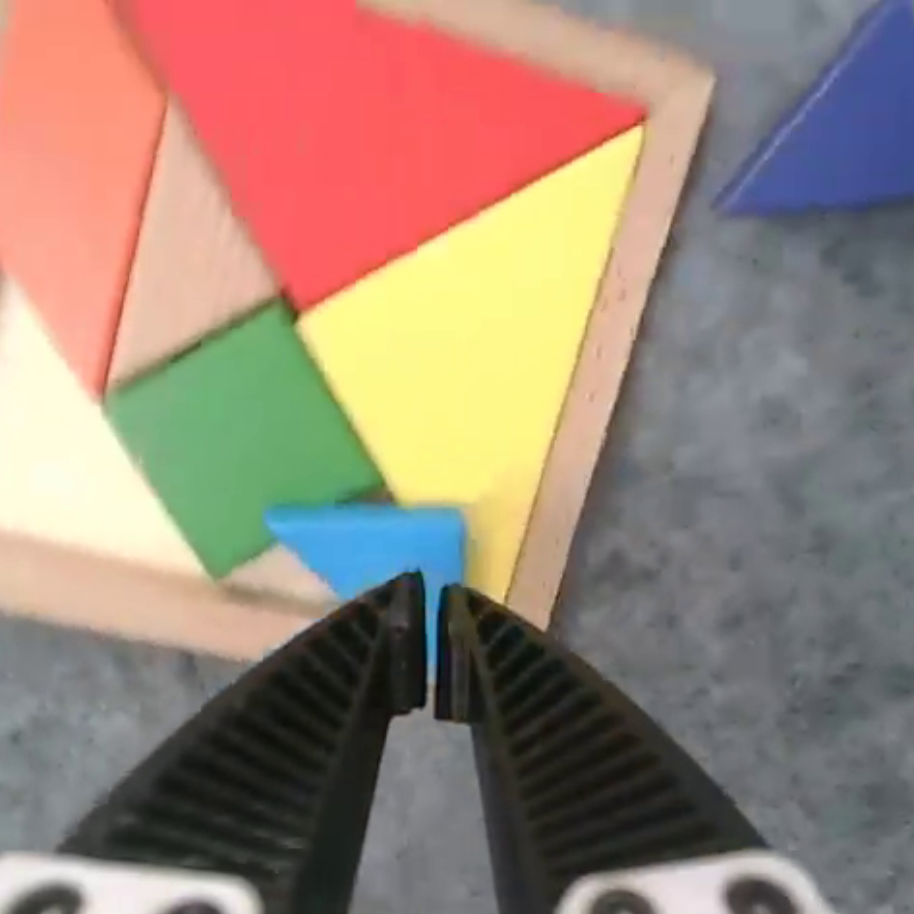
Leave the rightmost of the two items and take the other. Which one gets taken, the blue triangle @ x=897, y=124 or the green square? the green square
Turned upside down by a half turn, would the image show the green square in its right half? yes
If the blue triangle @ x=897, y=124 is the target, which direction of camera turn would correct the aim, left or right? right
